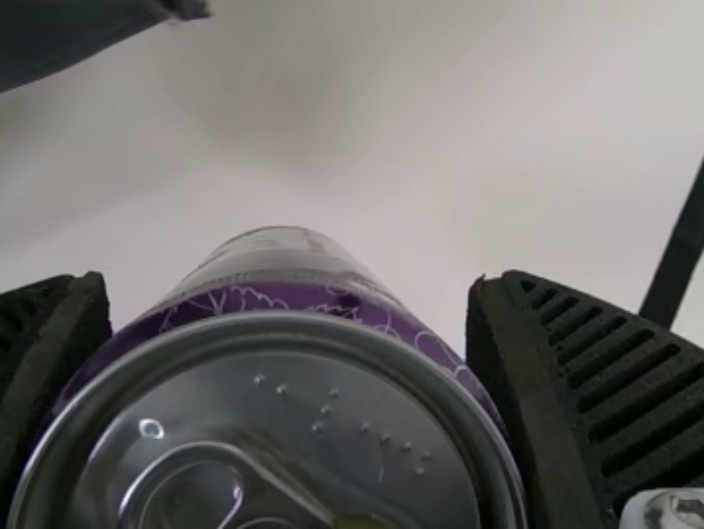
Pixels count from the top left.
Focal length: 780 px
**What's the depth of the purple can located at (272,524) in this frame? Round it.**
About 8 centimetres

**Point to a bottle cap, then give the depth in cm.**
This photo doesn't show any bottle cap.

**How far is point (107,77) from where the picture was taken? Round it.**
About 34 centimetres

